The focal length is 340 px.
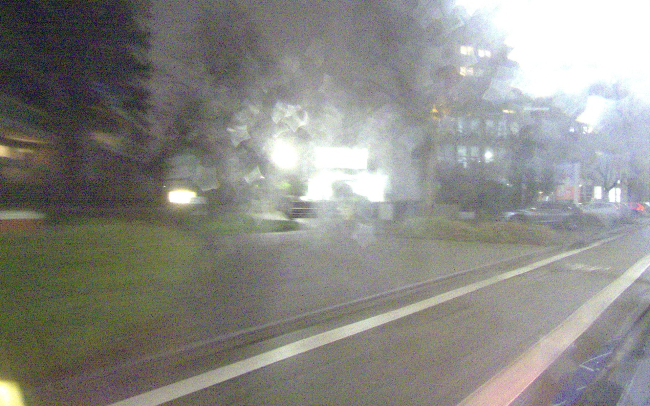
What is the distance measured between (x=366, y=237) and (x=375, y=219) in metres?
9.14

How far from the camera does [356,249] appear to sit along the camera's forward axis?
9270 millimetres

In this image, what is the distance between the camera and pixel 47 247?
430cm

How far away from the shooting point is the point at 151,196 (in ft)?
62.6

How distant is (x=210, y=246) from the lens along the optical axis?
8.99 metres

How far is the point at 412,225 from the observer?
1252cm

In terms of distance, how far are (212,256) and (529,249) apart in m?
9.12

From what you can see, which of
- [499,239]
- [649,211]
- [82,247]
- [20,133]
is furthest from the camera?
[649,211]

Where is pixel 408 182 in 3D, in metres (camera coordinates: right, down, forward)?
(9.39, -1.74, 36.10)

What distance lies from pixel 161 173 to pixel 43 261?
54.0 ft

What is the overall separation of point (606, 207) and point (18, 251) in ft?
111

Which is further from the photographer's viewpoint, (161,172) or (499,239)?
(161,172)

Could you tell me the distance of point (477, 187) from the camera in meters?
24.0

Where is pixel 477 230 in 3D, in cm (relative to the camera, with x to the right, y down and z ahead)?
(566, 110, 1208)

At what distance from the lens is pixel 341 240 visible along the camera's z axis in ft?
35.4

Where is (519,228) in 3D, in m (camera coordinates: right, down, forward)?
(7.11, 1.03, 12.03)

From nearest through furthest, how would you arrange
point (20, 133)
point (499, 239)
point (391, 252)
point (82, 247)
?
point (82, 247) → point (391, 252) → point (499, 239) → point (20, 133)

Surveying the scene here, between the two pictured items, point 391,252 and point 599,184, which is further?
point 599,184

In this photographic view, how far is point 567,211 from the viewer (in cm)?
1792

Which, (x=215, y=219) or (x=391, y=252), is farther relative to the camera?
(x=215, y=219)

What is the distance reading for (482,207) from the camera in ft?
90.1

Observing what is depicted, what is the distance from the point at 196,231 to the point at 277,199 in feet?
55.0

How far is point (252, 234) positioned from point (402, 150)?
27293 mm
